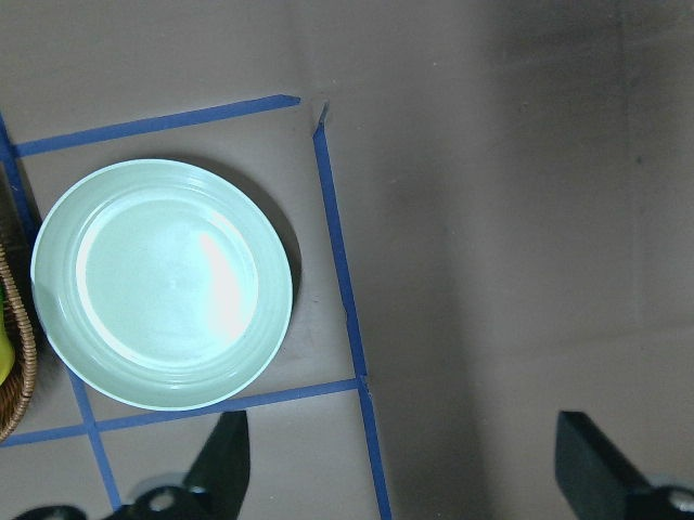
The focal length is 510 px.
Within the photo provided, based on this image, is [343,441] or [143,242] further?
[343,441]

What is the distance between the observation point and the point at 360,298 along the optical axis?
42.0cm

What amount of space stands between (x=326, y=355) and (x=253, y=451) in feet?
0.371

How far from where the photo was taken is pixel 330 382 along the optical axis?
43.7 cm

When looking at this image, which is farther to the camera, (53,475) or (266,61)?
(53,475)

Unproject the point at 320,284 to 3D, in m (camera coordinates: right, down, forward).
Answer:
(-0.030, 0.020, 0.416)

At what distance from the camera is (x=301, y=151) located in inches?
15.35

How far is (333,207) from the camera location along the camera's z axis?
401 mm

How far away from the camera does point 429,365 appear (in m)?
0.435

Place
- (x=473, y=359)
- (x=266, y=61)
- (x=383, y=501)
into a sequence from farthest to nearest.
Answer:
(x=383, y=501)
(x=473, y=359)
(x=266, y=61)

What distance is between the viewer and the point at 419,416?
0.447 meters

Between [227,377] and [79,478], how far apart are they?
0.177 m

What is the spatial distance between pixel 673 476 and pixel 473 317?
0.252m

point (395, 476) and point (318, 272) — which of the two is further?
point (395, 476)

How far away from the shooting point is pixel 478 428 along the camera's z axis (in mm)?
451

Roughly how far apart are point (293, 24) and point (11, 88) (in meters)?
0.215

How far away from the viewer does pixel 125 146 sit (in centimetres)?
38.6

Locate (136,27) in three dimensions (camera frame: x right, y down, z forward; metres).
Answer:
(-0.159, -0.168, 0.365)

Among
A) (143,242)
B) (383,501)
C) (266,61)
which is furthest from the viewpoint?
(383,501)

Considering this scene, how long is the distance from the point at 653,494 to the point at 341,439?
372mm

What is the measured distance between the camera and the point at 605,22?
0.372 meters

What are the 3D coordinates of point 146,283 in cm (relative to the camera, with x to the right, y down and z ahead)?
(-16.8, 1.9, 40.7)

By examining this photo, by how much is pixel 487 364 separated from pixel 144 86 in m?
0.353
